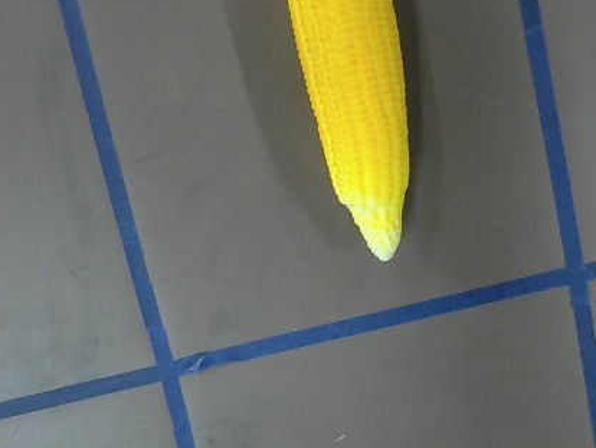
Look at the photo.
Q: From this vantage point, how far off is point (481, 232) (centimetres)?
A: Maybe 37.7 cm.
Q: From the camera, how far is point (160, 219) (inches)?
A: Point (160, 219) sits about 14.2 in away.
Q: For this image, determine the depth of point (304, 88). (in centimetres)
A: About 36.1 cm.
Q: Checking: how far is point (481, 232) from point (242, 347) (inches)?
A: Looks like 5.8 in.
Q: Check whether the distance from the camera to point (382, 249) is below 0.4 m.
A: yep
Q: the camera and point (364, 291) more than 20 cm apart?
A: yep
